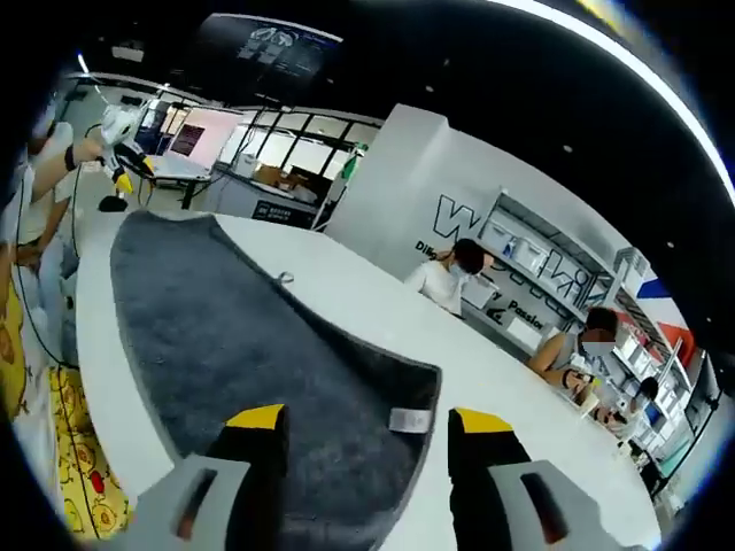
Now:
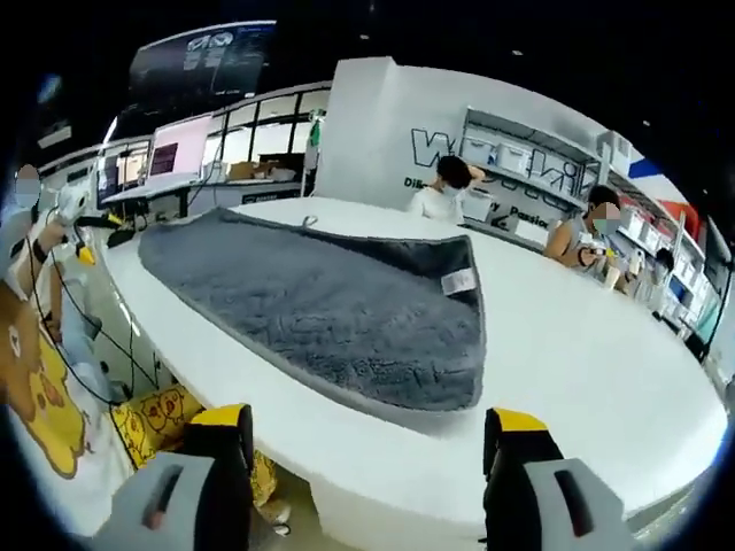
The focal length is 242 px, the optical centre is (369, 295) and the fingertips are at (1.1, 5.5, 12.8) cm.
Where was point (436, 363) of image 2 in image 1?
[332, 526]
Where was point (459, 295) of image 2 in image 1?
[406, 435]
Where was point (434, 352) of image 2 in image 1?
[338, 512]
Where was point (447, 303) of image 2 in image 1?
[386, 443]
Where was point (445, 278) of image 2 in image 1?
[396, 411]
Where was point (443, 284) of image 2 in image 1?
[393, 417]
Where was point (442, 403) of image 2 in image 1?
out of view
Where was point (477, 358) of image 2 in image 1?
[383, 526]
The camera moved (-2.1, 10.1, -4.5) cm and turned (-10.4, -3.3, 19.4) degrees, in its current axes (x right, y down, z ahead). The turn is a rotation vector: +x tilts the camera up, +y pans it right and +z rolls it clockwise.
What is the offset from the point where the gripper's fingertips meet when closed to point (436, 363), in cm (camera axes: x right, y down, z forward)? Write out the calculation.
Same point in image 1: (332, 526)
Lens distortion: too large to triangulate
Depth ≈ 20.5 cm
Right of the camera ≈ 6.0 cm
Down from the camera ≈ 6.1 cm
Offset = (right, down, depth) - fingertips = (6.0, 6.1, 20.5) - (1.1, 5.5, 12.8) = (4.9, 0.6, 7.7) cm
Between the fingers? no
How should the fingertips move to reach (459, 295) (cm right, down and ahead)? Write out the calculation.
Same point in image 1: (406, 435)
Lens distortion: too large to triangulate
Depth ≈ 34.1 cm
Right of the camera ≈ 13.3 cm
Down from the camera ≈ 0.0 cm
Offset = (right, down, depth) - fingertips = (13.3, 0.0, 34.1) - (1.1, 5.5, 12.8) = (12.2, -5.5, 21.3) cm
Between the fingers? no
